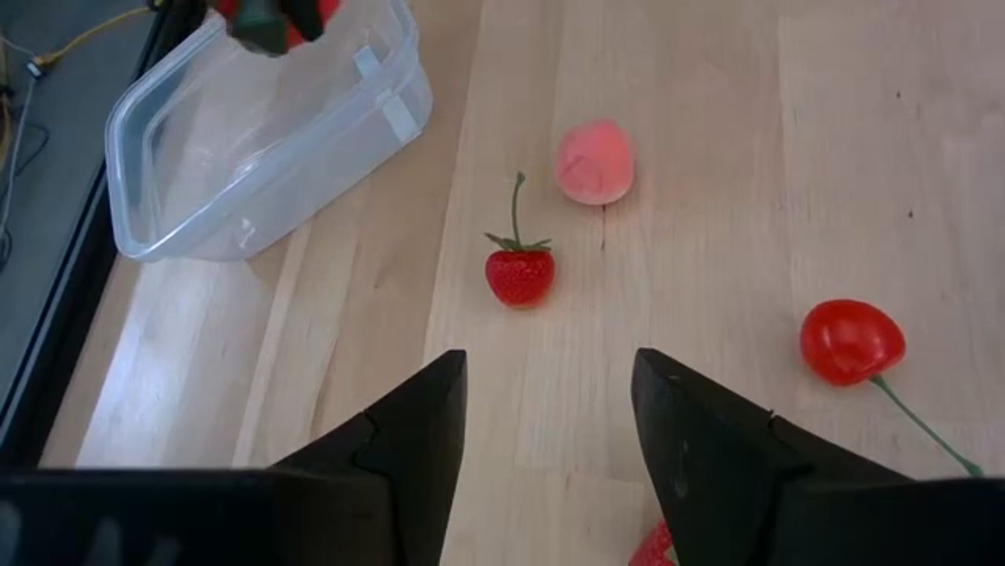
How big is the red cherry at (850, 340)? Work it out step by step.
True span ≈ 2.5 cm
Endpoints: (832, 299), (868, 380)
Span in the image = sqrt((868 - 832)^2 + (380 - 299)^2) = 89 px
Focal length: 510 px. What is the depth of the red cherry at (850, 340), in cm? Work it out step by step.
Depth = focal length * true span / span in the image = 510 * 2.5 / 89 = 14.3 cm
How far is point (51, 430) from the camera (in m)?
0.289
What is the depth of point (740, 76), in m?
0.205
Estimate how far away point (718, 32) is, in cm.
21.6
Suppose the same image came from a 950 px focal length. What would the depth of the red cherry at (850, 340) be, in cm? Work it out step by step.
Depth = focal length * true span / span in the image = 950 * 2.5 / 89 = 26.7 cm
